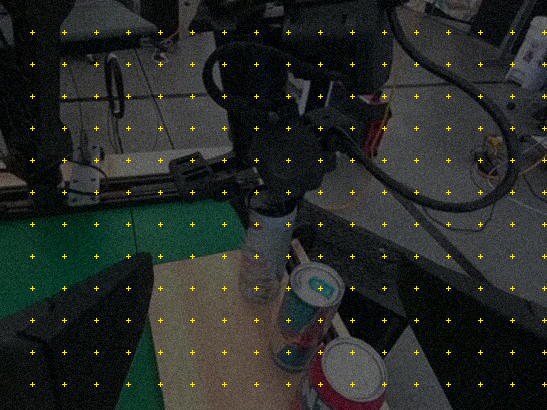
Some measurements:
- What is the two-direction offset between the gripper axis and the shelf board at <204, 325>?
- 57 mm to the left, 242 mm down
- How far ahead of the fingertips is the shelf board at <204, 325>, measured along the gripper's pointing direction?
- Approximately 279 mm
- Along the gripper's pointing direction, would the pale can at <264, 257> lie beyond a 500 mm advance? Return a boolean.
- False
